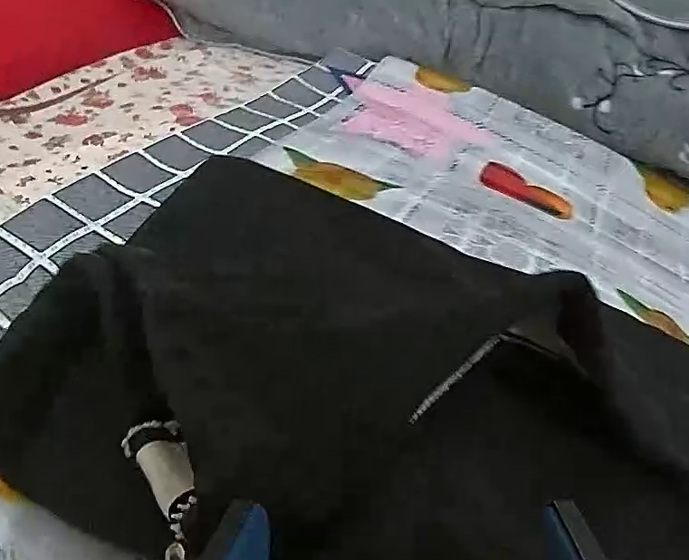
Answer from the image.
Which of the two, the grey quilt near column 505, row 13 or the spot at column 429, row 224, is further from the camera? grey quilt near column 505, row 13
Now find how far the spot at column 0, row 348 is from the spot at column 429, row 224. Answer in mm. 251
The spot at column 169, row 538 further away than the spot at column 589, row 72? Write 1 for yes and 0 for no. 0
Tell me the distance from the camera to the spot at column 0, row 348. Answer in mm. 156
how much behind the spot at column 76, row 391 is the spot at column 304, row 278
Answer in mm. 72
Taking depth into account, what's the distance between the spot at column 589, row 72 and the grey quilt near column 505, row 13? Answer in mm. 109
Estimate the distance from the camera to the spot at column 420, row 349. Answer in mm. 165
